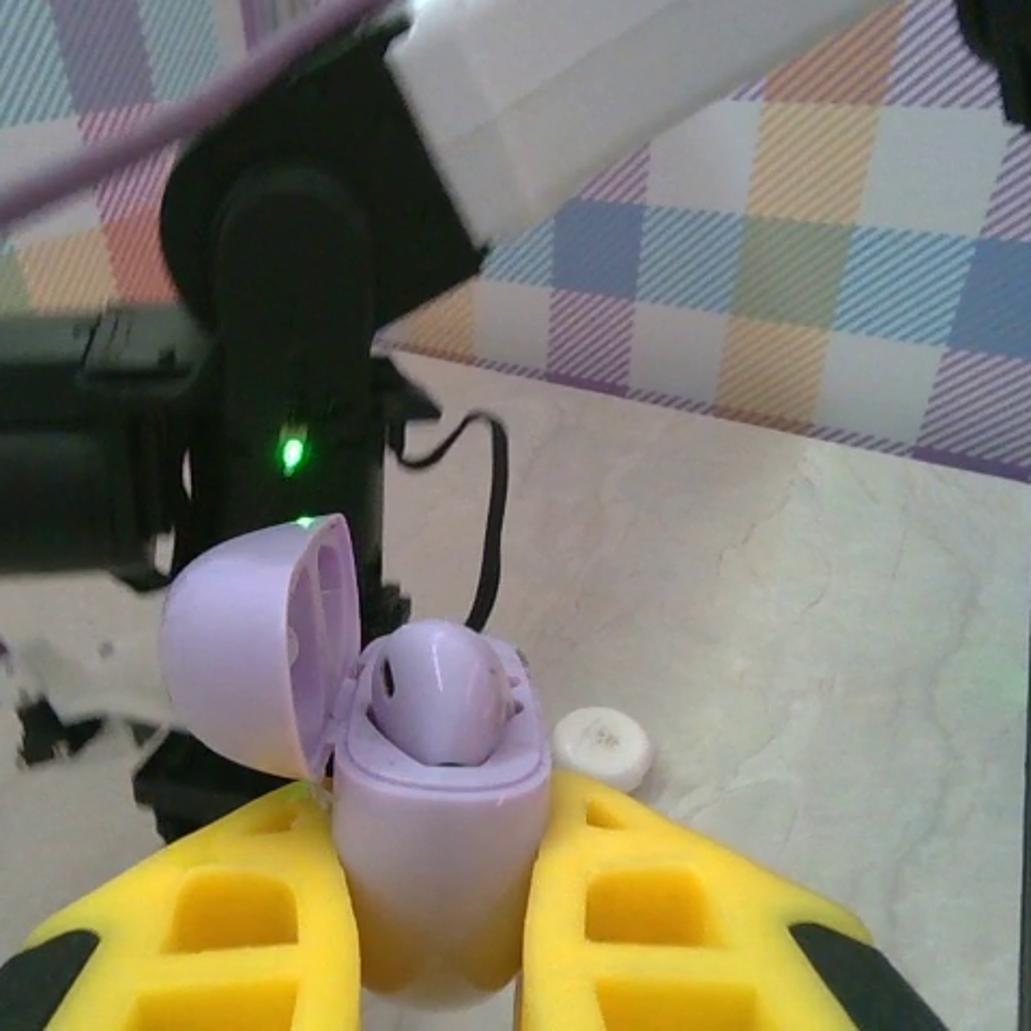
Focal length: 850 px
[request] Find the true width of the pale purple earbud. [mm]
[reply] Approximately 13 millimeters.
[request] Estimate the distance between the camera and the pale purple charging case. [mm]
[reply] Its depth is about 70 millimeters.
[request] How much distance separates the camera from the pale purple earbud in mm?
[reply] Estimated at 74 millimeters.
